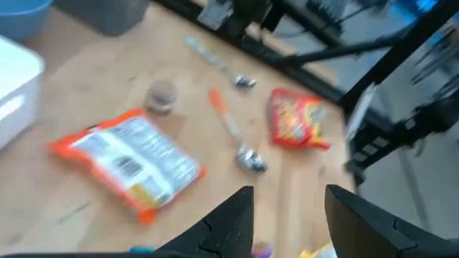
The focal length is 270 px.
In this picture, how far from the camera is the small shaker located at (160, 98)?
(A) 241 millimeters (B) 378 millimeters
B
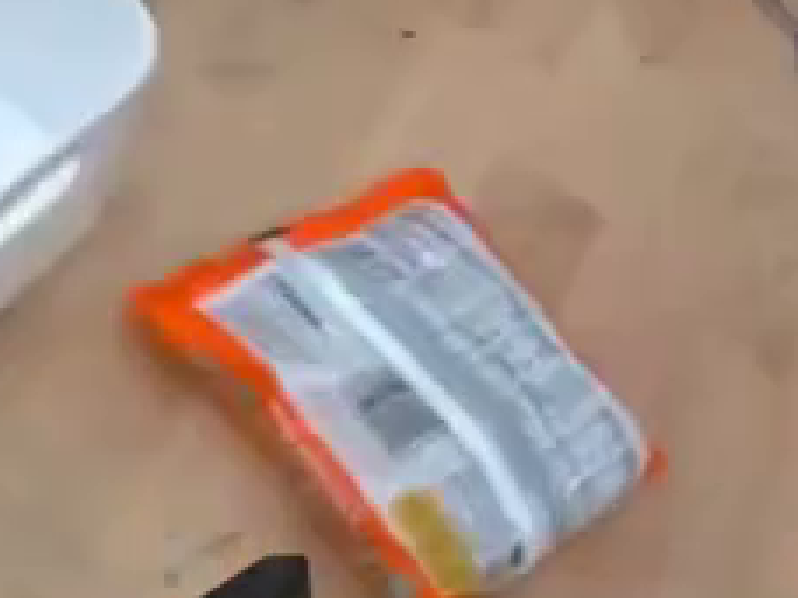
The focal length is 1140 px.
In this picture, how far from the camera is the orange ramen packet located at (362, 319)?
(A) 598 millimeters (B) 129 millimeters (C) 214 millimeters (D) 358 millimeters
D
